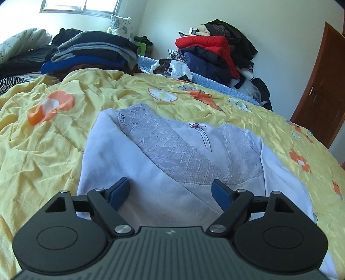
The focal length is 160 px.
Report the depth value at the spot at <71, 138>.
(A) 24.9 cm
(B) 16.5 cm
=> (B) 16.5 cm
Determine whether the spot at <98, 109> is positioned at a distance of less than 10 cm from the camera.
(A) Yes
(B) No
=> (B) No
Please report the distance between the lens and the small pink bow near <197, 125>.
(A) 58.1 cm
(B) 5.9 cm
(C) 27.0 cm
(D) 12.6 cm
=> (C) 27.0 cm
In terms of depth, which comes first from the camera: the spot at <108, 224> or the yellow quilt near <43, 140>?
(A) the yellow quilt near <43, 140>
(B) the spot at <108, 224>
=> (B) the spot at <108, 224>
